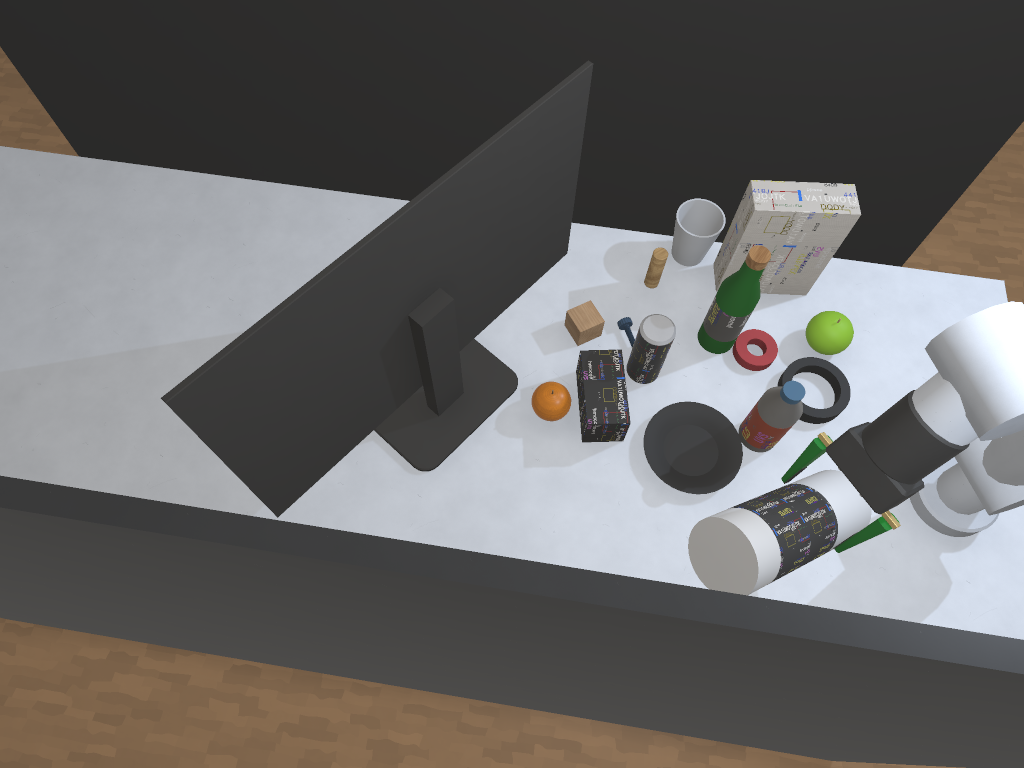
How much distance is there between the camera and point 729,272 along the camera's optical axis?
1200mm

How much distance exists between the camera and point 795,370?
1.160 m

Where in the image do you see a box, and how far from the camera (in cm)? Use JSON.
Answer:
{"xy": [602, 396], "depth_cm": 108.3}

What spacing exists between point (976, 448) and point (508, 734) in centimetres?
120.3

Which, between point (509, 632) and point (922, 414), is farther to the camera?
point (922, 414)

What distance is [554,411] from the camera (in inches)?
43.26

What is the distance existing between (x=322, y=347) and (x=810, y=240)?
2.481ft

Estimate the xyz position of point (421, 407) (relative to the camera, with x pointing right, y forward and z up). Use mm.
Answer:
(-140, 1138, -36)

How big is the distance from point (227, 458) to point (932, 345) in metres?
0.723

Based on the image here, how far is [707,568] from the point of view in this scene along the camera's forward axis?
0.789 metres

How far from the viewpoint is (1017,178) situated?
2.459 m

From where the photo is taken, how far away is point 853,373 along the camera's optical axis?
1.186 meters

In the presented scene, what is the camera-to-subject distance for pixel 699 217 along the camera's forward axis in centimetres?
124.7

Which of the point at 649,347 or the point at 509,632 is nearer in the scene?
the point at 509,632

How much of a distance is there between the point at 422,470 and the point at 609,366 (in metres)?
0.321

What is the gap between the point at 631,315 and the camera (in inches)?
48.37

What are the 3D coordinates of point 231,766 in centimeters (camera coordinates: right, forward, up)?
(-63.4, 165.8, -86.5)

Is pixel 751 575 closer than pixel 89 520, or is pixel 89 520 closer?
pixel 89 520
